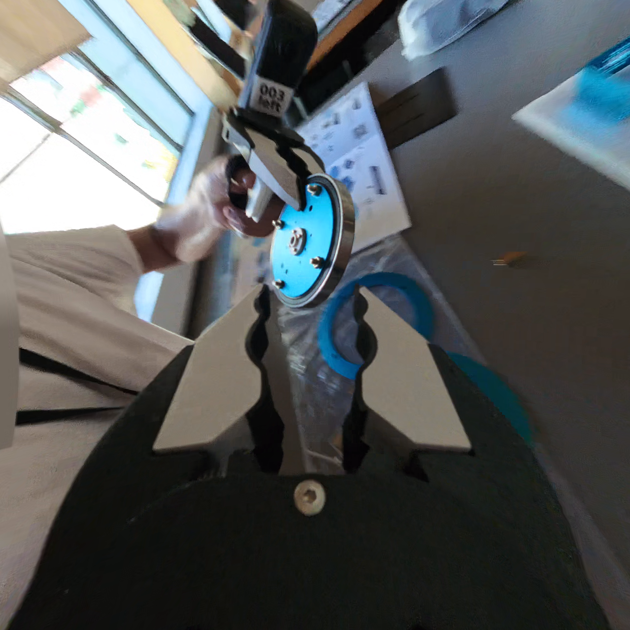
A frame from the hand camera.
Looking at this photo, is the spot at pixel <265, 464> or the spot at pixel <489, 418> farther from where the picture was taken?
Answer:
spot at pixel <265, 464>
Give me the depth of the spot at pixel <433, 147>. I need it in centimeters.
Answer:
33.3
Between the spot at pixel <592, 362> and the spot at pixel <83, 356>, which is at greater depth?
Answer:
spot at pixel <83, 356>
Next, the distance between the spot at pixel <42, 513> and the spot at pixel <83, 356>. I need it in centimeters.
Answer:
16.1
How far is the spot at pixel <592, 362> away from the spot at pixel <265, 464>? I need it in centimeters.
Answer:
27.1
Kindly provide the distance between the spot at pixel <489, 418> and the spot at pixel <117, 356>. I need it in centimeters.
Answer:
41.3
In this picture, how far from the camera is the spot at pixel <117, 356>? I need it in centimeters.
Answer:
34.7
